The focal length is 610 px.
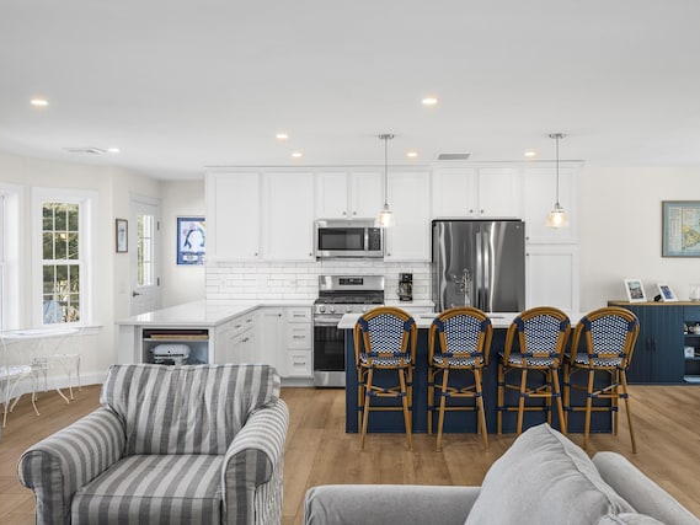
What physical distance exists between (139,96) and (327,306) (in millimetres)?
3301

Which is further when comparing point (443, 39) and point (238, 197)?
point (238, 197)

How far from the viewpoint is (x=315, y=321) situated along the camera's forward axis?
6624mm

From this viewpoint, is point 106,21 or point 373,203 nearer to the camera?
point 106,21

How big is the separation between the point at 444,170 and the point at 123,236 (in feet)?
12.2

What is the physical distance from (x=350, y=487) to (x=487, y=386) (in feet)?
9.51

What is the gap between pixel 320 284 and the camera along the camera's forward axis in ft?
23.1

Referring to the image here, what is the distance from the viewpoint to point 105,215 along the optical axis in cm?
691

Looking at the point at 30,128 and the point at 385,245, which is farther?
the point at 385,245

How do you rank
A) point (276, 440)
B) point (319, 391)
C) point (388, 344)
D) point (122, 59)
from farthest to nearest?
1. point (319, 391)
2. point (388, 344)
3. point (122, 59)
4. point (276, 440)

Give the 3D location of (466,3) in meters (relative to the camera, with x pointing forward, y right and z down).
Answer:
(2.44, 0.47, -1.03)

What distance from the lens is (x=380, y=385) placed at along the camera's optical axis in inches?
187

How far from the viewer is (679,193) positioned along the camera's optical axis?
7069 millimetres

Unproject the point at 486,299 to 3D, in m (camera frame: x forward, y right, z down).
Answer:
(6.39, 1.43, 0.39)

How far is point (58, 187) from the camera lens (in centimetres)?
659

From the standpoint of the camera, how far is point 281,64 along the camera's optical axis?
3230 mm

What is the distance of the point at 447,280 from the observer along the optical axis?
6.48 metres

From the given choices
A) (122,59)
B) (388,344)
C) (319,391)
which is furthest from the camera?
(319,391)

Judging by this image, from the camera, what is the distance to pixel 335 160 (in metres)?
6.54

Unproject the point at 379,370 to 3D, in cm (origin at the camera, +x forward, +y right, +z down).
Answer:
(474, 23, 84)

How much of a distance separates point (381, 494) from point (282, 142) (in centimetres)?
396

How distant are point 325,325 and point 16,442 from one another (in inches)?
119

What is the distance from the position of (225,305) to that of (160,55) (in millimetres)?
3712
